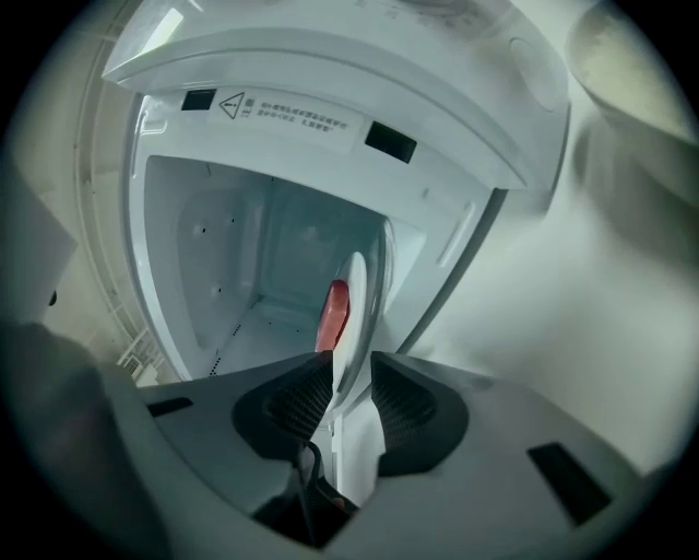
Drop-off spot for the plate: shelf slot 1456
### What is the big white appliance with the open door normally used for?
It looks like a microwave, which is normally used for heating food.

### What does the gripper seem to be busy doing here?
It seems to be putting a plate with a red item on it into the open appliance, or taking it out.

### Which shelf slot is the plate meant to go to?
The plate is meant to go to shelf slot 1456.

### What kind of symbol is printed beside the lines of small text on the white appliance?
It is a warning triangle with an exclamation mark inside.

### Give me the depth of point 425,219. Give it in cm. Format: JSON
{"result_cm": 7.7}

